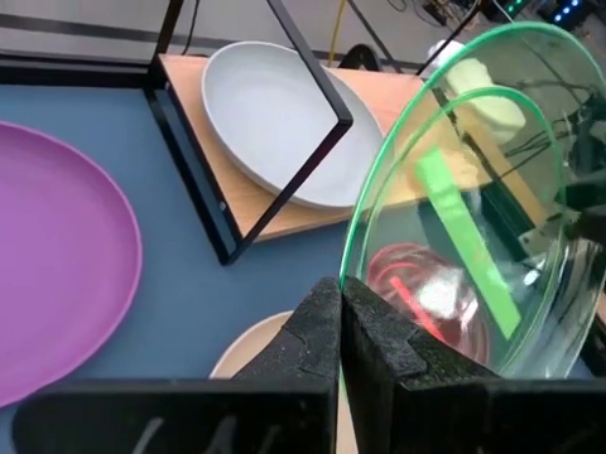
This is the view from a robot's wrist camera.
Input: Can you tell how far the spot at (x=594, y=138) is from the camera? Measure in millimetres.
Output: 163 millimeters.
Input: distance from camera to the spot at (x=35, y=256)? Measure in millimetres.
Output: 267 millimeters.
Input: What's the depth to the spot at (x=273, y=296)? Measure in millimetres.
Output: 349 millimeters.
